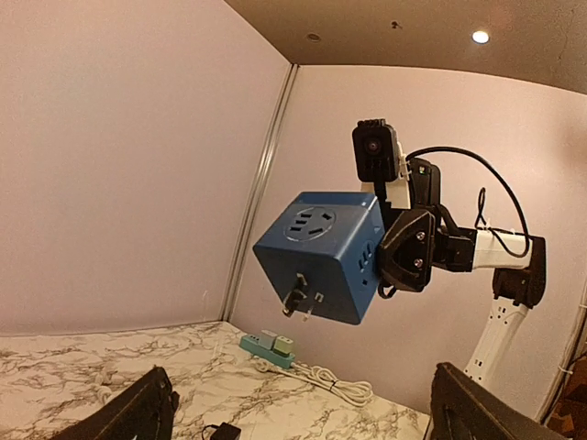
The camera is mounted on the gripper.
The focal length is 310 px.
Teleop here, how wide is the blue cube plug so I can set the jaws? I need it in mm. No need to be exact. Format: JSON -> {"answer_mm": 71}
Looking at this photo, what's the depth of the blue cube plug? I need it in mm. No need to be exact. Format: JSON -> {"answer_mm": 158}
